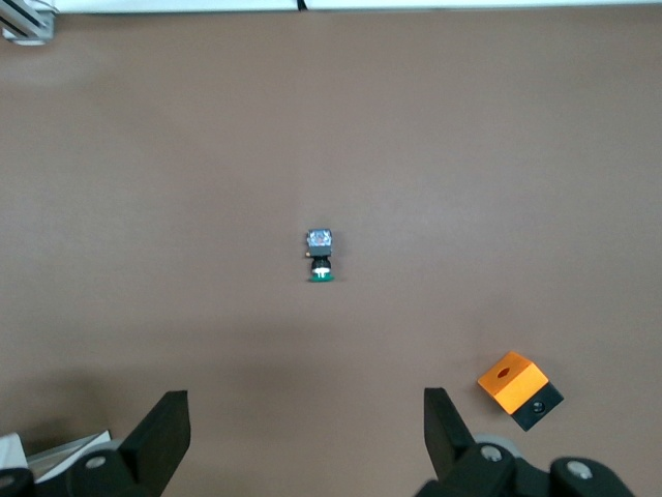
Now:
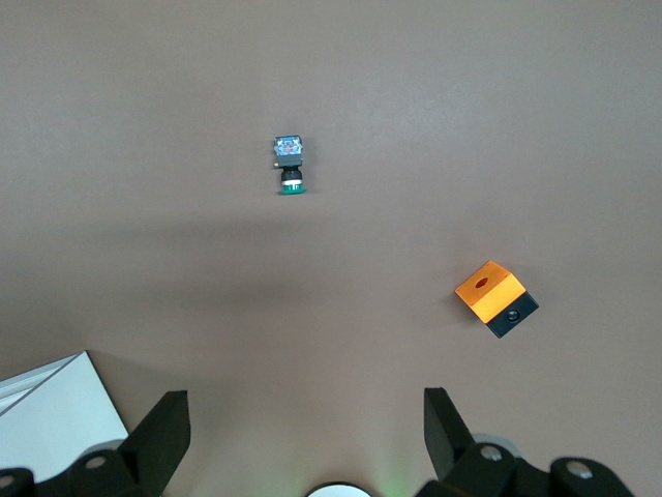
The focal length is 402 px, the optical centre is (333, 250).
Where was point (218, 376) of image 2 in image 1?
[236, 464]
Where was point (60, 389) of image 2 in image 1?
hidden
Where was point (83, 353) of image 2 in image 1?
[105, 432]
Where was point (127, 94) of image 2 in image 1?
[182, 191]
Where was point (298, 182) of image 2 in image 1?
[327, 271]
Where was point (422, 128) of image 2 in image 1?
[440, 225]
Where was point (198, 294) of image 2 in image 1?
[224, 375]
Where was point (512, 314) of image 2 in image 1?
[537, 405]
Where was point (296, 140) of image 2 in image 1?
[326, 233]
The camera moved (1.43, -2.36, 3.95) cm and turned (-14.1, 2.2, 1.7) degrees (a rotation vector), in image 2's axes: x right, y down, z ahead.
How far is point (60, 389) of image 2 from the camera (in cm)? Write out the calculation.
Same point in image 1: hidden, so can't triangulate
Depth ≈ 55.2 cm
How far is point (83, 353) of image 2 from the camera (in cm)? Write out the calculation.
Same point in image 1: (105, 432)
Lens distortion: small
With the camera's turn undone = (105, 432) rotated by (14.1, -2.2, -1.7) degrees = (107, 332)
Parallax in x = 107 - 83 = 24 px
Pixels from centre = 107 - 333 = -226 px
Depth = (focal length * move right - pixels from centre * move ahead) / parallax = (402 * 1.43 - (-226) * 3.95) / 24 = (574.86 - (-892.7)) / 24 = 1467.56 / 24 = 61.1 cm
